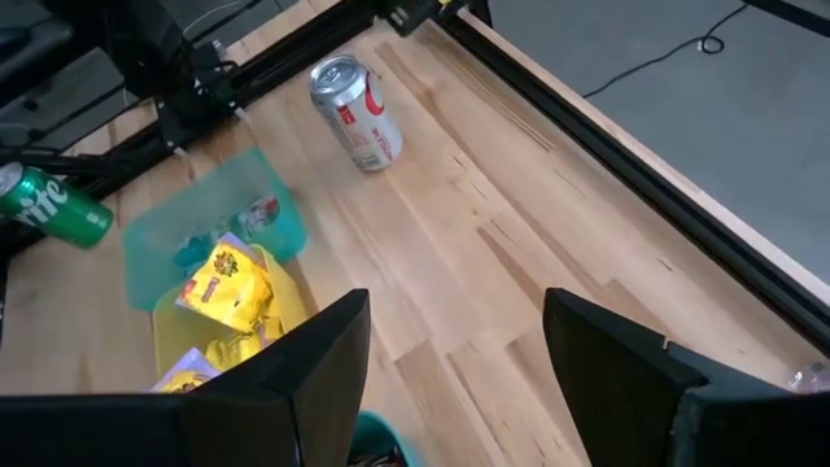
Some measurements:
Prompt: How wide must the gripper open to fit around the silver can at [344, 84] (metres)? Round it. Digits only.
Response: 0.06

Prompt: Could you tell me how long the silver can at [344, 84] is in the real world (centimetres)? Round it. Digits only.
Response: 13

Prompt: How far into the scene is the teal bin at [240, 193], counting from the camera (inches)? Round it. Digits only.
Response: 20

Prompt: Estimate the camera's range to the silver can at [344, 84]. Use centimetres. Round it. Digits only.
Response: 40

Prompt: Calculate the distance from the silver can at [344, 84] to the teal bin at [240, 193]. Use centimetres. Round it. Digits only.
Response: 20

